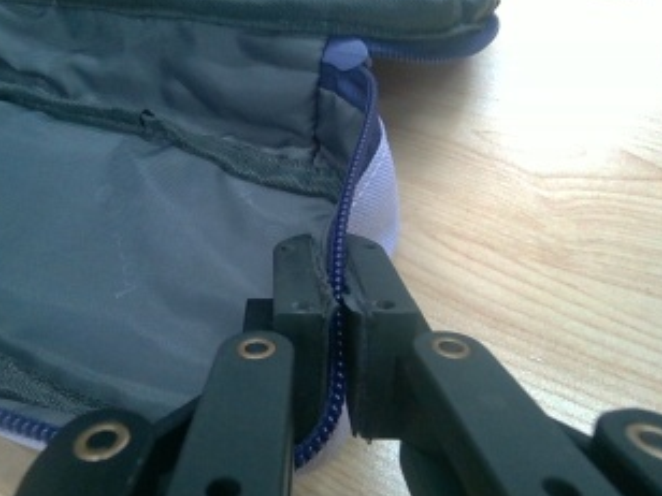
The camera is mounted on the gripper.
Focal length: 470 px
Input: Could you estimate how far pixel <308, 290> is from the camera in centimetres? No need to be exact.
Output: approx. 8 centimetres
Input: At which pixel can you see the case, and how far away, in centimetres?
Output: <48, 228>, 13 centimetres
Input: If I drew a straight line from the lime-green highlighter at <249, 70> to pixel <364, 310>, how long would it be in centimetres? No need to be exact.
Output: lime-green highlighter not visible
